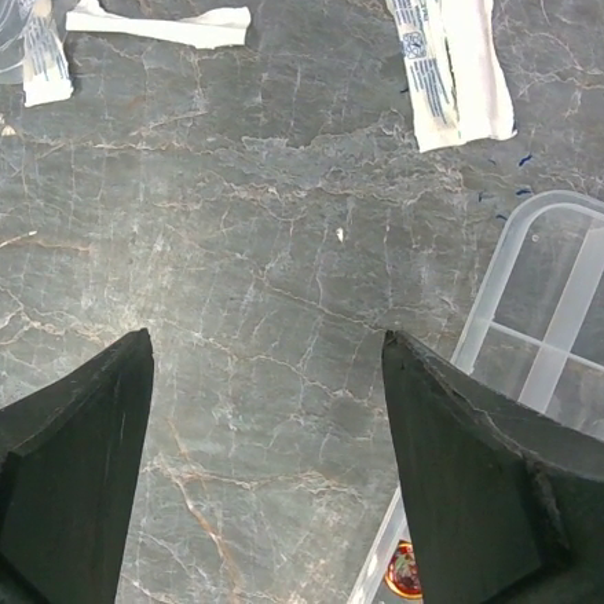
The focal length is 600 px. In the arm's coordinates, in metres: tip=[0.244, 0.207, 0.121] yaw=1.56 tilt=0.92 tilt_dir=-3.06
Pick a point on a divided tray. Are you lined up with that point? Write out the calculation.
Divided tray: pixel (573, 288)
Spot straight below the gripper: (300, 322)
Gap right in the picture ≈ 0.112 m
Gap up in the picture ≈ 0.015 m
Picture right, in the arm's axes = (cos(yaw), sin(yaw)) = (cos(1.56), sin(1.56)) = (0.011, 1.000)
Picture up, in the arm's axes = (-sin(yaw), cos(yaw)) = (-1.000, 0.011)
Move = gap right × picture right + gap up × picture up = 0.112 × (0.011, 1.000) + 0.015 × (-1.000, 0.011) = (-0.014, 0.112) m
New position = tip + move = (0.244, 0.207) + (-0.014, 0.112) = (0.230, 0.319) m
Distance to move = √((-0.014)² + 0.112²) = 0.113 m
Lined up (within 0.02 m)? 0.113 ≥ 0.02, so no
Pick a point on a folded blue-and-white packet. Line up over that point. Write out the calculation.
Folded blue-and-white packet: pixel (446, 40)
Spot straight below the gripper: (300, 322)
Gap right in the picture ≈ 0.062 m
Gap up in the picture ≈ 0.118 m
Picture right, in the arm's axes = (cos(yaw), sin(yaw)) = (cos(1.56), sin(1.56)) = (0.011, 1.000)
Picture up, in the arm's axes = (-sin(yaw), cos(yaw)) = (-1.000, 0.011)
Move = gap right × picture right + gap up × picture up = 0.062 × (0.011, 1.000) + 0.118 × (-1.000, 0.011) = (-0.117, 0.063) m
New position = tip + move = (0.244, 0.207) + (-0.117, 0.063) = (0.127, 0.270) m
Distance to move = √((-0.117)² + 0.063²) = 0.133 m
Lined up to begin with (within 0.02 m)? 0.133 ≥ 0.02, so no
